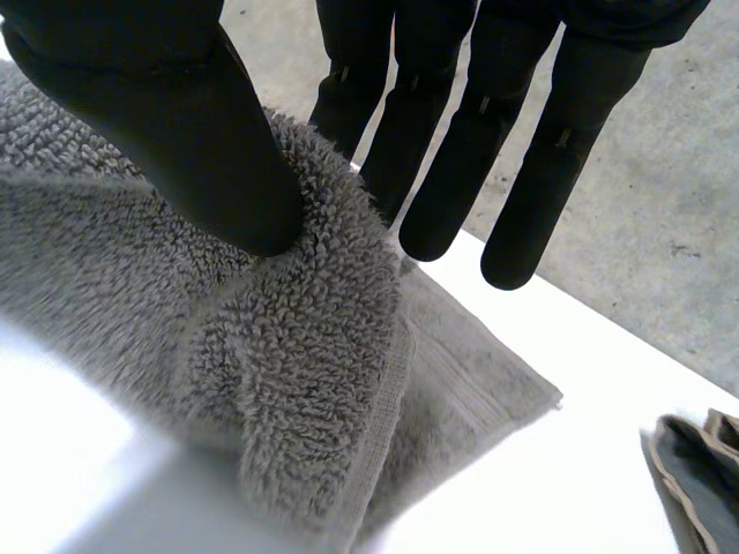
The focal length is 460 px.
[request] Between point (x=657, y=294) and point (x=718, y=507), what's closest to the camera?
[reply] point (x=718, y=507)
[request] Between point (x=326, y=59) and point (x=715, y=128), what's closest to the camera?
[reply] point (x=715, y=128)
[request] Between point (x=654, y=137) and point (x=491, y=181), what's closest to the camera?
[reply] point (x=654, y=137)
